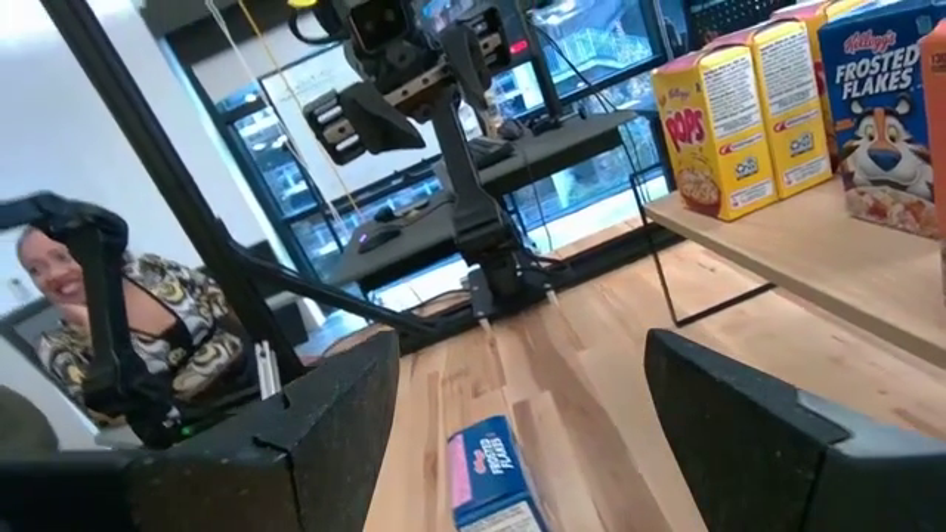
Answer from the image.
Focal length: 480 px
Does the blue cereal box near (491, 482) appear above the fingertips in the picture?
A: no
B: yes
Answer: A: no
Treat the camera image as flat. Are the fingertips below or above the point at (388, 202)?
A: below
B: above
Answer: A: below
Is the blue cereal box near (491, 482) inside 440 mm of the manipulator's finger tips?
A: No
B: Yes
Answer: B: Yes
